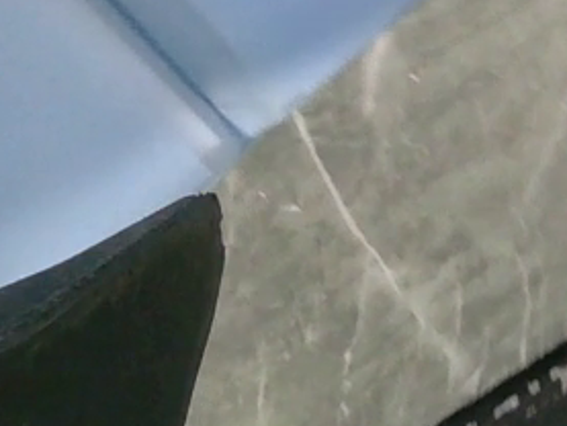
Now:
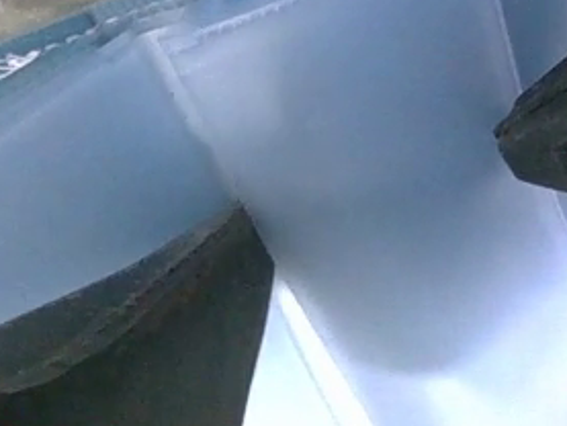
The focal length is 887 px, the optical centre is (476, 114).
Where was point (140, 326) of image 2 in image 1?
on the gripper
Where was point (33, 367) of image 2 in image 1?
on the gripper
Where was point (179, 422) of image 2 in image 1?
on the gripper
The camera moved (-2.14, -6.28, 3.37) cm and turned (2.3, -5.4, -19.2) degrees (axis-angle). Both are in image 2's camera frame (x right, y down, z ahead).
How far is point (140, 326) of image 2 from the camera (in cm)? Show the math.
Same point in image 1: it moves with the camera, so can't triangulate
Depth ≈ 9.2 cm
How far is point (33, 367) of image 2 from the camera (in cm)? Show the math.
Same point in image 1: it moves with the camera, so can't triangulate
Depth ≈ 7.8 cm
